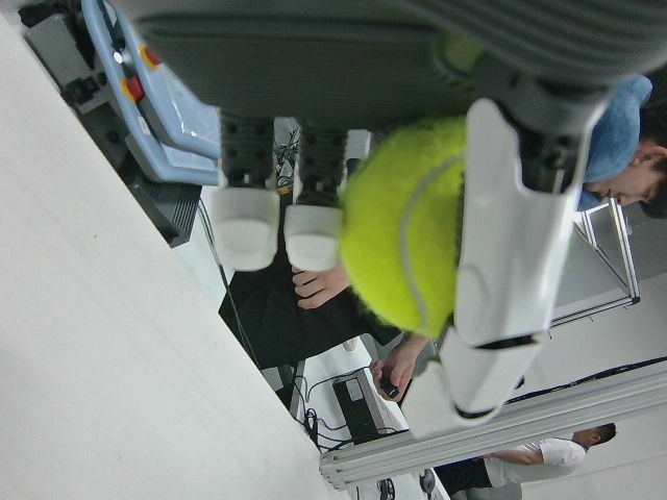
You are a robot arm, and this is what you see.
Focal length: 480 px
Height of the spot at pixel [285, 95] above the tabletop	32.8cm
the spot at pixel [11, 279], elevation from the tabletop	0.0cm
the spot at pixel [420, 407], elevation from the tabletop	32.4cm
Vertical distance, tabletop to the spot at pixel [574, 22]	37.1cm
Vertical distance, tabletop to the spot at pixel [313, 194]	31.4cm
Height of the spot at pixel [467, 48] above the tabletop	36.2cm
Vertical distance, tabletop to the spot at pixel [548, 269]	36.1cm
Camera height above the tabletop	35.1cm
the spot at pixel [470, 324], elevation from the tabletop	34.5cm
